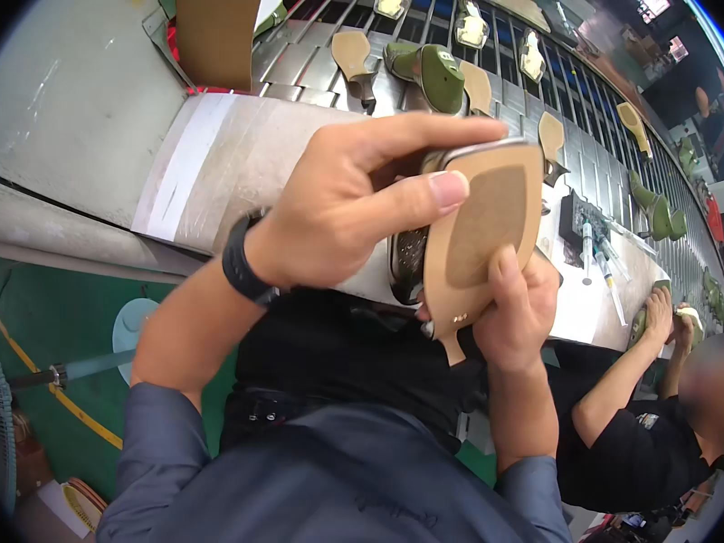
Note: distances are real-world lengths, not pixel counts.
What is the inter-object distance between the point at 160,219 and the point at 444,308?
1.225ft

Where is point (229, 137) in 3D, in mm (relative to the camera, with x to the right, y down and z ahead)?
(-189, -192, 334)

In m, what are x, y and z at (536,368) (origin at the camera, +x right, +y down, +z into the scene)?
(0.153, 0.084, 0.199)

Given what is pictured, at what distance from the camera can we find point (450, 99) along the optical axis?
33.6 cm

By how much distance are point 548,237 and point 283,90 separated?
1.707ft

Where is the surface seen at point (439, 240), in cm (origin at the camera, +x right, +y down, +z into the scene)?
(4.3, -1.7, 15.2)

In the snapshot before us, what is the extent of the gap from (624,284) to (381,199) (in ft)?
2.132

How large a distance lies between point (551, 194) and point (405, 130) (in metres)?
0.457

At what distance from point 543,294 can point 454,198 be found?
0.355ft

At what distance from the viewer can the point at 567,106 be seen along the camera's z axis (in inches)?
19.65

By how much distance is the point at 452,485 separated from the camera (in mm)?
219

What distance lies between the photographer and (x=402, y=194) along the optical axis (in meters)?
0.119

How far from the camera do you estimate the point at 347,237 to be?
12.5 cm

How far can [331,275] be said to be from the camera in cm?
14.3

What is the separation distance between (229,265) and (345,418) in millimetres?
272

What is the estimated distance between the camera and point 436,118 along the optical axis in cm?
11.4

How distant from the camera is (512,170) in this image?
12.7 centimetres

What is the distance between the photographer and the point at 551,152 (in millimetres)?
445
